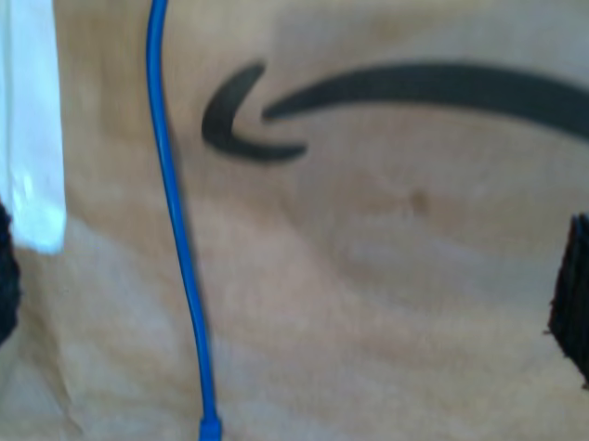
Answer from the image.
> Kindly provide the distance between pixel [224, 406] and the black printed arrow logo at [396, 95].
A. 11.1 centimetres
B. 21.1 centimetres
B. 21.1 centimetres
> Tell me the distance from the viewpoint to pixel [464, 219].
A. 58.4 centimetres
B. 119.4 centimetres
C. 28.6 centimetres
C. 28.6 centimetres
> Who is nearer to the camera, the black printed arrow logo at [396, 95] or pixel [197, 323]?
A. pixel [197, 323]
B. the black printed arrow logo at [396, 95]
B. the black printed arrow logo at [396, 95]
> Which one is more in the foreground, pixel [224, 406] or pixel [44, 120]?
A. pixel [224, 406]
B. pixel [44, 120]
B. pixel [44, 120]
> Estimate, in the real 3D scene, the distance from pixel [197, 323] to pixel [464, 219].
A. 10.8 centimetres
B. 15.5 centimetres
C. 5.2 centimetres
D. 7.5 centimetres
B. 15.5 centimetres
